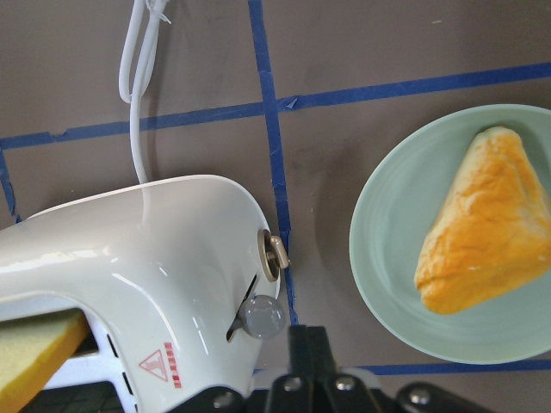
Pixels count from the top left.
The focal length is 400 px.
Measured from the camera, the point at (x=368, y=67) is 11.5 inches away.
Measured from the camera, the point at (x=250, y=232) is 10.9 inches away.
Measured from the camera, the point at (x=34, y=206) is 14.0 inches away.
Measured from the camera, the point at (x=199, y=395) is 4.2 inches away.
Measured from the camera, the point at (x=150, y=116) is 12.7 inches away.
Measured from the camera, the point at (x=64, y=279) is 7.2 inches away.
